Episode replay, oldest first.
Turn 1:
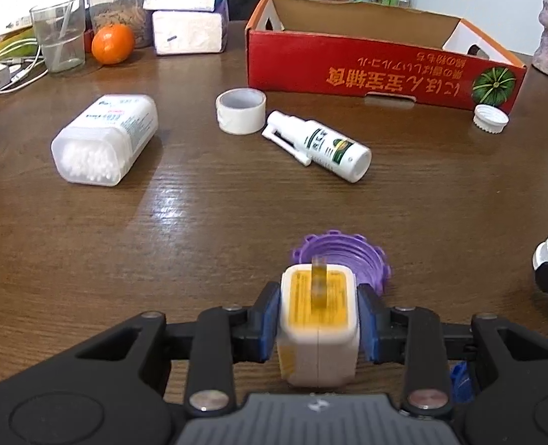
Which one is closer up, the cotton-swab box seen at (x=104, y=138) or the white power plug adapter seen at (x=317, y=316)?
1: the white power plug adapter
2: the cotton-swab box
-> 1
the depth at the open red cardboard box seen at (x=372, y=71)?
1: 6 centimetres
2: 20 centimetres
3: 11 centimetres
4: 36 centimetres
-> 4
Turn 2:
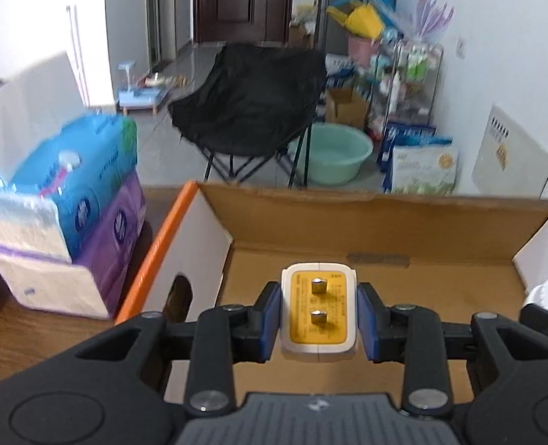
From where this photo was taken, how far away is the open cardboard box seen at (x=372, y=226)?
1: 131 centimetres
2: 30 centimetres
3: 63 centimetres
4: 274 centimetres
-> 2
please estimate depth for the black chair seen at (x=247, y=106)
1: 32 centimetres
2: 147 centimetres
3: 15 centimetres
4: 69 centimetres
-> 2
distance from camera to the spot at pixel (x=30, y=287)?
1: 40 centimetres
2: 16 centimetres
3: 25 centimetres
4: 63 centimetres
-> 3
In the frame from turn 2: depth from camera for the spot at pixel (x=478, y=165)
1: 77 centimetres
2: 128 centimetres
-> 2
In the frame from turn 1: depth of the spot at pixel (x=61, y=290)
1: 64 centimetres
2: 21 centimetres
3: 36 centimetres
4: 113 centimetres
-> 2
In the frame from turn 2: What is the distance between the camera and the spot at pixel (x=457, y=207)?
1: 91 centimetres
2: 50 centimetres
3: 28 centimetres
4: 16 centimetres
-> 3
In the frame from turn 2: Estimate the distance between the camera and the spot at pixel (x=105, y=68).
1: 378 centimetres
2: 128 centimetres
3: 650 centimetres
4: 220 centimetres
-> 4
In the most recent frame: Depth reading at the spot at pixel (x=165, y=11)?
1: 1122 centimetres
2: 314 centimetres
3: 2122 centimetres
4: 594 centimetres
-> 2
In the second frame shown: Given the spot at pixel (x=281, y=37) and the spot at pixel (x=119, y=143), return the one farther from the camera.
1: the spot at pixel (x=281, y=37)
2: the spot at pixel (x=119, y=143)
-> 1
